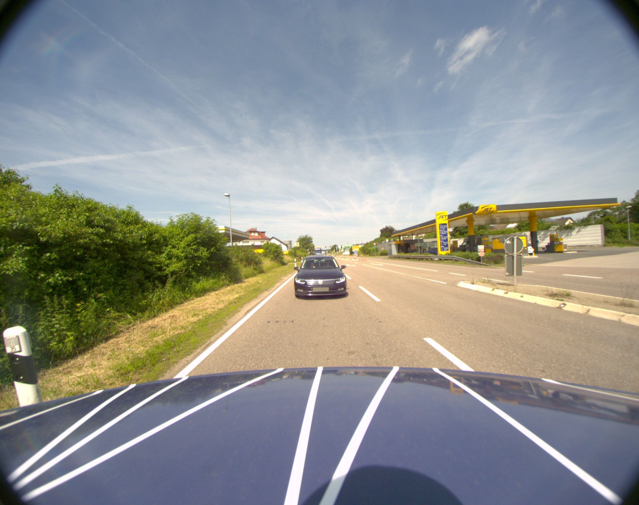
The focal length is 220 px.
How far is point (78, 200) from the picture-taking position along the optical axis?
6.04 m

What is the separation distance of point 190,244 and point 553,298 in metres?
13.5

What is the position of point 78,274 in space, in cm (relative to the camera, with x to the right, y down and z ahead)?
(-609, 48, 562)

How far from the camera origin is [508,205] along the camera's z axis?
25382mm

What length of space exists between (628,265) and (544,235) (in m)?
34.3

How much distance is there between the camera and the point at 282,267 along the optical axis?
2772cm

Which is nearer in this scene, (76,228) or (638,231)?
(76,228)

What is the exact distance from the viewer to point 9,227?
4410 millimetres

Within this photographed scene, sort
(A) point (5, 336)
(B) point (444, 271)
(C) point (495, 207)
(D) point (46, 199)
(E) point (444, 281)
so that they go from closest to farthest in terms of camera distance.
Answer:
(A) point (5, 336), (D) point (46, 199), (E) point (444, 281), (B) point (444, 271), (C) point (495, 207)

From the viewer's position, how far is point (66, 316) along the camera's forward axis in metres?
5.21

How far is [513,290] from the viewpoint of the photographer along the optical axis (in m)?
7.43

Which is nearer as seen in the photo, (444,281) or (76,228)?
(76,228)

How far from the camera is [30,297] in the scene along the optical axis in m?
4.51

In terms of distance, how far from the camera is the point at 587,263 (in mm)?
16168

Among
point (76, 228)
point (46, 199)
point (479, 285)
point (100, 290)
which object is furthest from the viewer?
point (479, 285)

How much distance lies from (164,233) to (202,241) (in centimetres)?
161

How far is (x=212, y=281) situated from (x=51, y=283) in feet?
22.7

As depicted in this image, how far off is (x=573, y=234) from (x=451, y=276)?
42050mm

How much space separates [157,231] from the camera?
9.77 metres

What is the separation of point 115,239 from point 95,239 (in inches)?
18.9

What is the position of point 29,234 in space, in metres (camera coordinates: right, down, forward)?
(-6.35, -0.45, 4.89)

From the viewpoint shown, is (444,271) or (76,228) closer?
(76,228)

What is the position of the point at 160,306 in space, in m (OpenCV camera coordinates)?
(-5.19, 1.66, 7.25)
